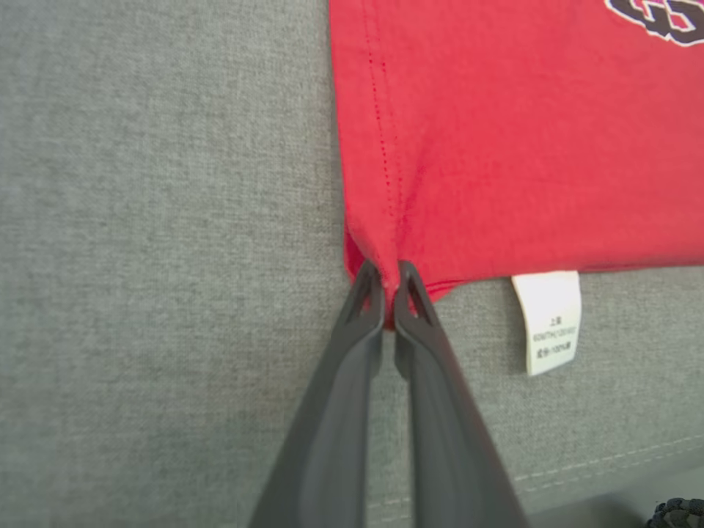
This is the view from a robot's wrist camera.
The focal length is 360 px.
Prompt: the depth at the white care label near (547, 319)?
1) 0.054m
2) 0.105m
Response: 2

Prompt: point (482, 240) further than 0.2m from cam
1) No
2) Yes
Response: 1

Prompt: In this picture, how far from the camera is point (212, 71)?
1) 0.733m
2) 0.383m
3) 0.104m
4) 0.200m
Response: 3

